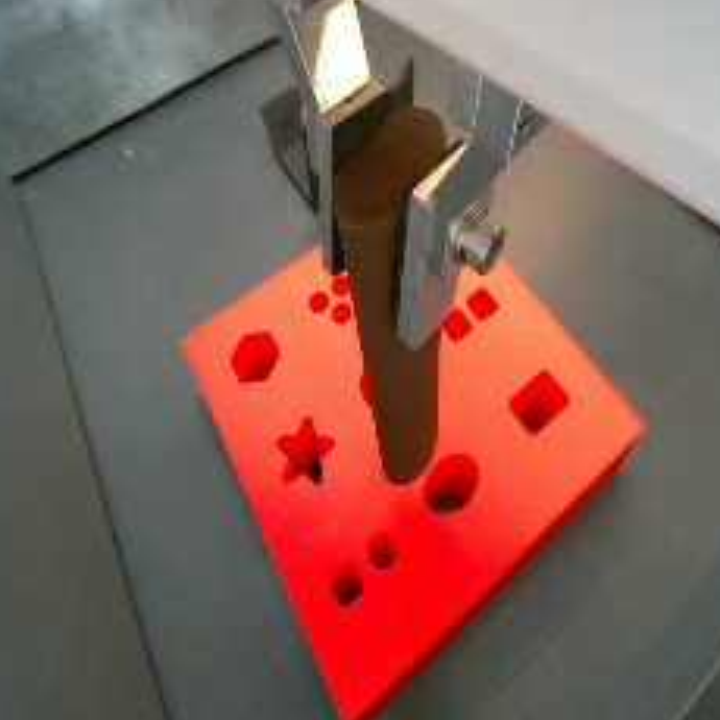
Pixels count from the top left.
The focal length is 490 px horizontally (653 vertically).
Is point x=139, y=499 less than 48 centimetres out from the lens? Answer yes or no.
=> yes
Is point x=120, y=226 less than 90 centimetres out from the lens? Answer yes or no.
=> yes
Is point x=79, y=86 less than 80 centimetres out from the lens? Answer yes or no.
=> yes
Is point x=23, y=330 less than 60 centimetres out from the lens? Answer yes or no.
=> yes
